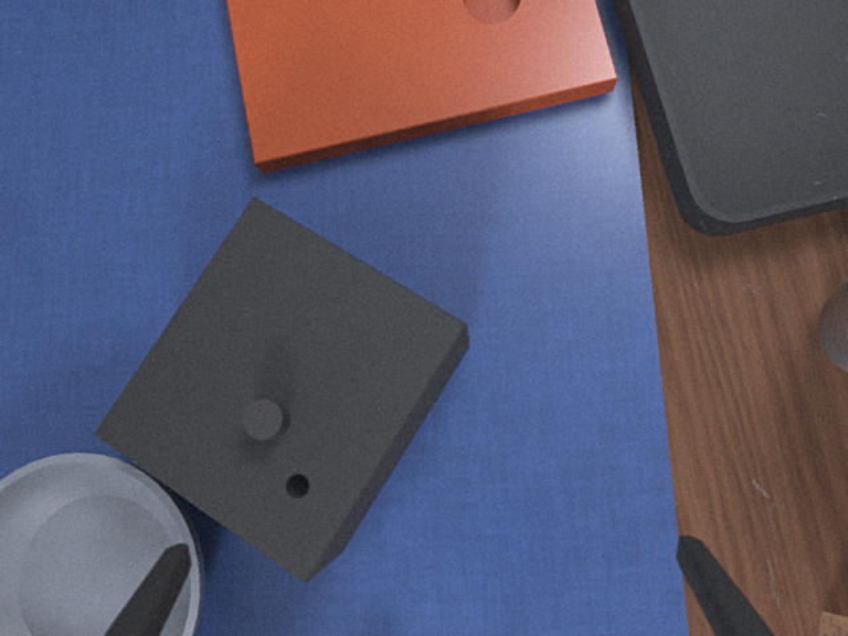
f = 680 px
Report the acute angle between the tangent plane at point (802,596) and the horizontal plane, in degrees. 0
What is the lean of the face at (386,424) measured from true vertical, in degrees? 90
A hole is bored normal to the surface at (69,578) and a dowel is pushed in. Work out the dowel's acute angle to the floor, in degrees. 90
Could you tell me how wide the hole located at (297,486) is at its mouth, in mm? 6
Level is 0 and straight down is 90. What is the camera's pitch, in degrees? 79
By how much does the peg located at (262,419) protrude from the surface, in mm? 8
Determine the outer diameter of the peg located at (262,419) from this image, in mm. 10
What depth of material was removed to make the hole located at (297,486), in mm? 6
